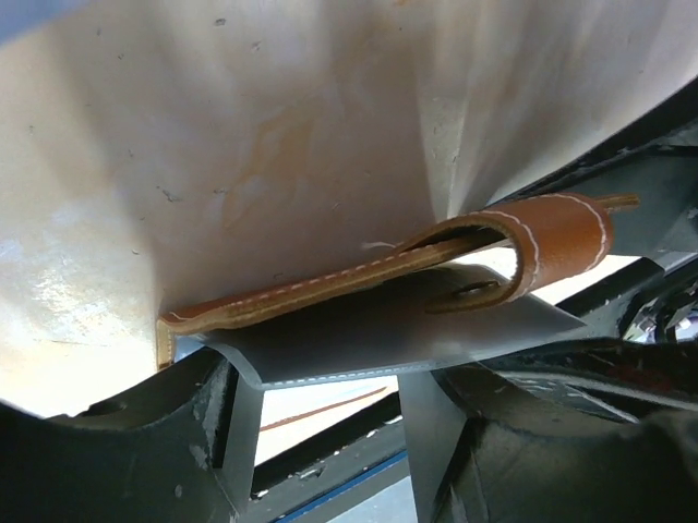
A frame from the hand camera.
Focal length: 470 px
Q1. Which of these two is further from the camera: the spot at pixel column 221, row 263, the spot at pixel column 354, row 36?
A1. The spot at pixel column 221, row 263.

Q2. In terms of distance from the camera, does the spot at pixel column 228, row 483 exceed the spot at pixel column 83, row 271? (yes/no)
A2. No.

Q3. the spot at pixel column 428, row 390 or the spot at pixel column 206, row 277 nearer to camera
A3. The spot at pixel column 428, row 390.

Q4. camera to the spot at pixel column 204, row 193 distance pls
A4. 112 mm.

Q5. Work out how far the spot at pixel column 83, row 271 is from the spot at pixel column 354, row 36.
A5. 84 mm.

Q6. need distance the spot at pixel column 206, row 277 to the spot at pixel column 204, row 193
A6. 30 mm.

